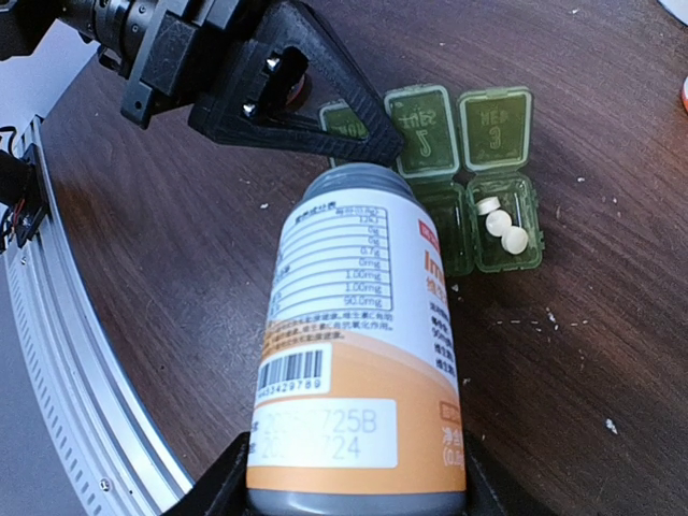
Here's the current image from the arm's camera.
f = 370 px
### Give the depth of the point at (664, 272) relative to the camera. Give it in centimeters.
Approximately 14 centimeters

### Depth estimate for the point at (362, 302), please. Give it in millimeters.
Approximately 79 millimeters

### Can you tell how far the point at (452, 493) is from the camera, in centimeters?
Approximately 6 centimeters

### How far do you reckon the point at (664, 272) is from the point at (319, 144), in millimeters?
Approximately 179 millimeters

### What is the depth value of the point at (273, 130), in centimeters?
Approximately 14 centimeters

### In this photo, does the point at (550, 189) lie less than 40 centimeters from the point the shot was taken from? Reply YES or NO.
YES

